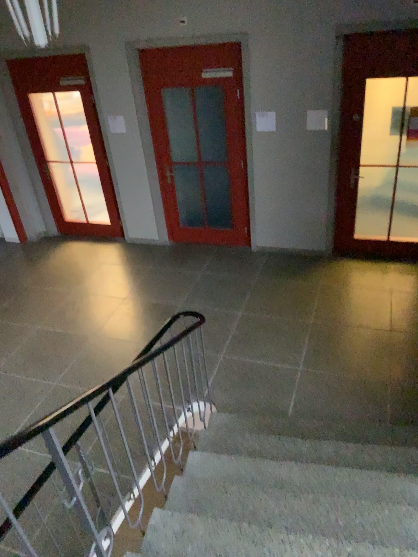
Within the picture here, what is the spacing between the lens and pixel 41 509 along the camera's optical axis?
10.1 ft

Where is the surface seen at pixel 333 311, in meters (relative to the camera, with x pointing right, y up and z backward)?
(1.28, -0.40, -4.75)

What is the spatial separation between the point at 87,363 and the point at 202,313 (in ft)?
4.16

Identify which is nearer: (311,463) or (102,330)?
(311,463)

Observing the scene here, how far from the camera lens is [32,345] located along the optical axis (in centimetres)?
469

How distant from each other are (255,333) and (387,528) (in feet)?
8.07

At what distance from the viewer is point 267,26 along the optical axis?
4551mm

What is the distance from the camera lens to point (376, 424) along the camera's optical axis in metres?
3.36

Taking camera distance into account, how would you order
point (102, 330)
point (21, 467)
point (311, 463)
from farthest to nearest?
point (102, 330), point (21, 467), point (311, 463)

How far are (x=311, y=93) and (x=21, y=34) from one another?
112 inches

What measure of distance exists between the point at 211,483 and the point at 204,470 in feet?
0.41

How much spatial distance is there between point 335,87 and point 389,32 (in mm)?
655

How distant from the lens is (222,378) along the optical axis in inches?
159

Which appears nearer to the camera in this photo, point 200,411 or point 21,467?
point 200,411

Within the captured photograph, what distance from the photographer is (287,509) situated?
2.37 meters

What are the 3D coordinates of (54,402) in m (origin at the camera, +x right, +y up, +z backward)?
(-1.32, -1.12, -3.97)

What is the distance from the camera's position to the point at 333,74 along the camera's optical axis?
14.9 feet

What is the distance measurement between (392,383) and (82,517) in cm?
277

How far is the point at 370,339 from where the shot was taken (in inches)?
169

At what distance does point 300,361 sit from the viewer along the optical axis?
4152 millimetres

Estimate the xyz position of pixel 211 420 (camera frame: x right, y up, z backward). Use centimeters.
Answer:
(2, -108, -339)

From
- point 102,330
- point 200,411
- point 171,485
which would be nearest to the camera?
point 171,485
